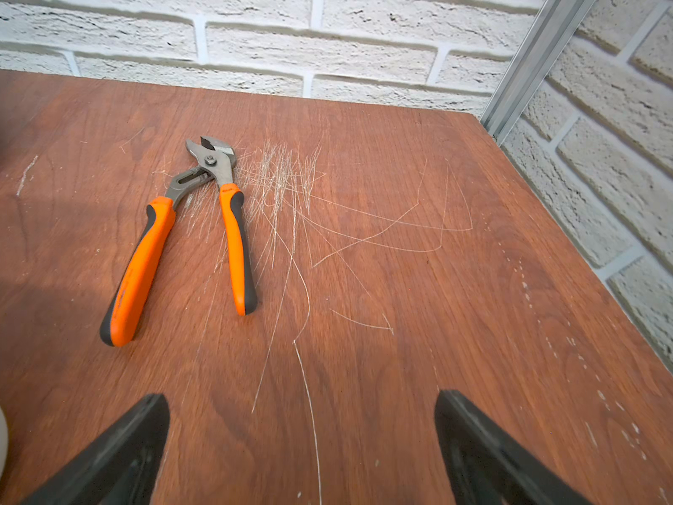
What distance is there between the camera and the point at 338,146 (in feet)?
1.01

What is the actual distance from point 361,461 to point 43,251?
0.23m

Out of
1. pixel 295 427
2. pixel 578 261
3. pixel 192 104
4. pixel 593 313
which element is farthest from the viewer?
pixel 192 104

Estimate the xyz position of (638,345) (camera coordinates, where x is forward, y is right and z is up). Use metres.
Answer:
(0.223, 0.207, -0.060)

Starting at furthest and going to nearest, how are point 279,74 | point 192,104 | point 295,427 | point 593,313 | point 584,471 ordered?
point 279,74, point 192,104, point 593,313, point 584,471, point 295,427

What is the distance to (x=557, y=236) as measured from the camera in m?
0.28

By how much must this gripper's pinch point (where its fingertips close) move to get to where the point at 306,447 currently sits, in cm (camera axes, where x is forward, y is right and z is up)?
(4.6, -0.5, -4.1)

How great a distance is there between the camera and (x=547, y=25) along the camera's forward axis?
1.175 ft

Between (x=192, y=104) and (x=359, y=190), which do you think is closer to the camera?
(x=359, y=190)

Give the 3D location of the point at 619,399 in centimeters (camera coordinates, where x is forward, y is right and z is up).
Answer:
(19.5, 17.0, -8.3)

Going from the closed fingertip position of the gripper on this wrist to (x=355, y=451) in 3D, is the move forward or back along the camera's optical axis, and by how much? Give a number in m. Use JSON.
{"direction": "forward", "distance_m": 0.050}

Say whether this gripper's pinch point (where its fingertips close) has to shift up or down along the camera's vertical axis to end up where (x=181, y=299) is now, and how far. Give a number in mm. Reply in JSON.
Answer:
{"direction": "up", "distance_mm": 21}

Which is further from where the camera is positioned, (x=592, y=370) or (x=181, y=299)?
(x=592, y=370)

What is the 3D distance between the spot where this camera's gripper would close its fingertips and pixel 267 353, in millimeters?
75

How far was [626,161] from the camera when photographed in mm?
301

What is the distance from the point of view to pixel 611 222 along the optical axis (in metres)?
0.31

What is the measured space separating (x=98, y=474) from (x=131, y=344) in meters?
0.11

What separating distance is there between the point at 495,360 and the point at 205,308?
186 millimetres

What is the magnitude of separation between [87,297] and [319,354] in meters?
0.15

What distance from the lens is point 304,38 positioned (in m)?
0.35

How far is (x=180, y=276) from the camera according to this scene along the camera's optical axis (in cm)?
18.0

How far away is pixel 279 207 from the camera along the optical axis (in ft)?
0.77

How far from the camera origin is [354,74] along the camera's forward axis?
0.39 m

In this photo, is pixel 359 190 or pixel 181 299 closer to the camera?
pixel 181 299

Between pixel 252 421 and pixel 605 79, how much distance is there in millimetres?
433

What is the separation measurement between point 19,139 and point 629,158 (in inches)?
22.55

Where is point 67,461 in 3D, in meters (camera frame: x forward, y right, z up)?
(0.116, -0.122, -0.089)
